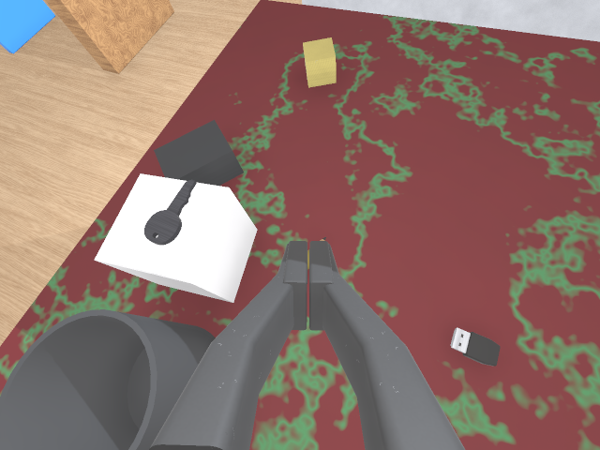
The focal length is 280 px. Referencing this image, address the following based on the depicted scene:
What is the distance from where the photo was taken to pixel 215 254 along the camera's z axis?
18.6cm

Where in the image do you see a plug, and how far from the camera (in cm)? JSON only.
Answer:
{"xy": [475, 347], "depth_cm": 19.0}

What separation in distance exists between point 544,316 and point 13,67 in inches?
98.18

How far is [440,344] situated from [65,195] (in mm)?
1472

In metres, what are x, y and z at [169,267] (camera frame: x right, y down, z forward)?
(-0.078, 0.026, 0.170)

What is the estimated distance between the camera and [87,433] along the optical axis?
0.17 metres

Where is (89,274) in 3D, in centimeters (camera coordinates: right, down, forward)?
(-19.1, 4.5, 25.8)

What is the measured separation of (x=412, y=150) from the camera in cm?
26.9

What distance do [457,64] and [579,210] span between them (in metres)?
0.19

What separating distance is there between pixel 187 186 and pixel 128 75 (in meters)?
1.67

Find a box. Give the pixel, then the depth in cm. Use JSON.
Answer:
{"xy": [197, 246], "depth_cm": 17.4}

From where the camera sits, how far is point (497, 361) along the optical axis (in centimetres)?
18.6

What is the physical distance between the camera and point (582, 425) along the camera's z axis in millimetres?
174

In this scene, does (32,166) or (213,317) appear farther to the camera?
(32,166)

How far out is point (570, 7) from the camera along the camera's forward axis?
390mm

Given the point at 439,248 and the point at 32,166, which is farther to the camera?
the point at 32,166

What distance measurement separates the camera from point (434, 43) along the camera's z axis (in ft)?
1.06

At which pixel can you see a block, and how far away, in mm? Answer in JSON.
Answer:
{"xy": [200, 157], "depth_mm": 254}

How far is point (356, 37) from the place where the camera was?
34.4 cm

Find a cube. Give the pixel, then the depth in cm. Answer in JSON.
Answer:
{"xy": [320, 62], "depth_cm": 29.3}

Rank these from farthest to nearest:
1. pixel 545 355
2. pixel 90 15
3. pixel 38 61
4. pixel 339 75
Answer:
1. pixel 38 61
2. pixel 90 15
3. pixel 339 75
4. pixel 545 355

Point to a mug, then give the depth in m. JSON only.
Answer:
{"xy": [98, 382], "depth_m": 0.187}

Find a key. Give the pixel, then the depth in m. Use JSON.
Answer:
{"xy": [169, 217], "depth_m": 0.180}
